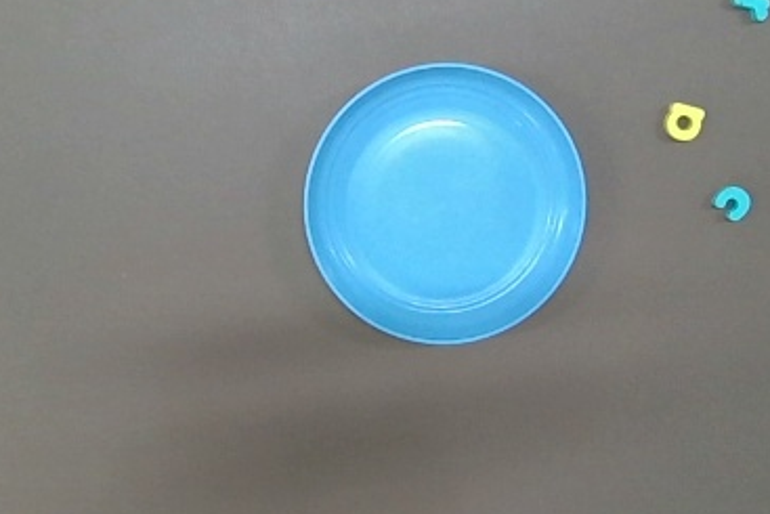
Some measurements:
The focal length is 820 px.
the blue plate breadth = 8 inches
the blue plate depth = 23 inches
